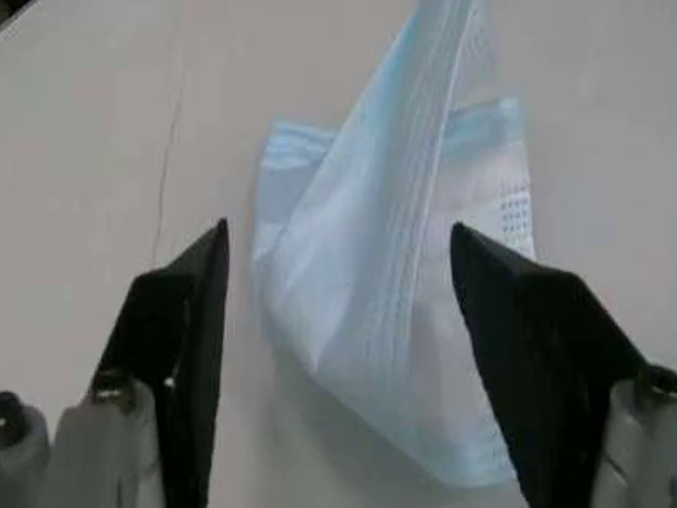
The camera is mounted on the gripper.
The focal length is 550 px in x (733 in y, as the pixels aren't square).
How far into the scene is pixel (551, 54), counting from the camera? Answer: 22.8 centimeters
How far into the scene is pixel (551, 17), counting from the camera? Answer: 24.2 centimeters
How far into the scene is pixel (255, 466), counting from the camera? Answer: 13.8 centimeters
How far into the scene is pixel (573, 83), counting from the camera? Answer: 21.8 centimeters
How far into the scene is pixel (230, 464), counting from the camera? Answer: 13.9 centimeters
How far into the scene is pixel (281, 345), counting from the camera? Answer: 15.8 centimeters
